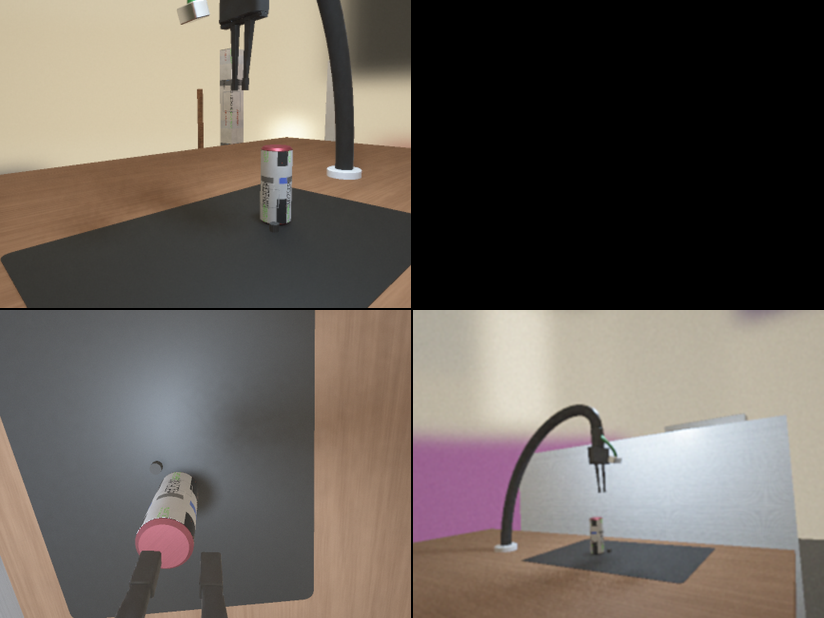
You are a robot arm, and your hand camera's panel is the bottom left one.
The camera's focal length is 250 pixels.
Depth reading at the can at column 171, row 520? 220 millimetres
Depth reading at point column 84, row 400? 318 millimetres
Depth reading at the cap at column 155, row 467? 330 millimetres
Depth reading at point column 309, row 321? 291 millimetres
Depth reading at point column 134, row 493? 355 millimetres
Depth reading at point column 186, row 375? 309 millimetres
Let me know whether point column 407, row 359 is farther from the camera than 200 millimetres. yes
